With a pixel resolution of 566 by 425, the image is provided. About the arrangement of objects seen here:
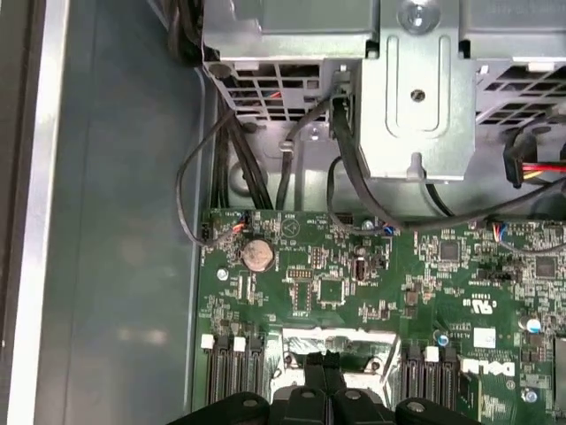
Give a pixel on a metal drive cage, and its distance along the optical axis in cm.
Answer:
(416, 88), 15.0 cm

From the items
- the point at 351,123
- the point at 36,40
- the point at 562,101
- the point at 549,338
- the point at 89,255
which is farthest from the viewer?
the point at 549,338

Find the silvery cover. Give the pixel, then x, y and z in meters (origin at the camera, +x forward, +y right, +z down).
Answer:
(363, 340), at (0.223, 0.052, 0.077)

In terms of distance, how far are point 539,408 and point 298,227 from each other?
18.4cm

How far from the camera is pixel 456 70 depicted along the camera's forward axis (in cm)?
14.9

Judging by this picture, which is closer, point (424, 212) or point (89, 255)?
point (89, 255)

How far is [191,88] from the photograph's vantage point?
0.22m

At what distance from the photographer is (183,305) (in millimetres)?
217

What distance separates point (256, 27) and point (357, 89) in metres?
0.06

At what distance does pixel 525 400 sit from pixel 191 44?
28.4 cm

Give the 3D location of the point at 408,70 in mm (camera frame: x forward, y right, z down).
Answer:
(151, 55, -64)

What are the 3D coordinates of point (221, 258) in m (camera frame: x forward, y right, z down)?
(0.236, -0.040, 0.026)

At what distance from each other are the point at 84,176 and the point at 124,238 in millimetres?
36

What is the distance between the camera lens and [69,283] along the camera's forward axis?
0.11m

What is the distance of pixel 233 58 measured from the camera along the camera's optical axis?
0.16 m

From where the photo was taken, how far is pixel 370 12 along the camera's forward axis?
0.15 m

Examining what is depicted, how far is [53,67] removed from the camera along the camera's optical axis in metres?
0.09

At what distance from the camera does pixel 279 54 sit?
0.16m

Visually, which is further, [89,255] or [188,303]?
[188,303]
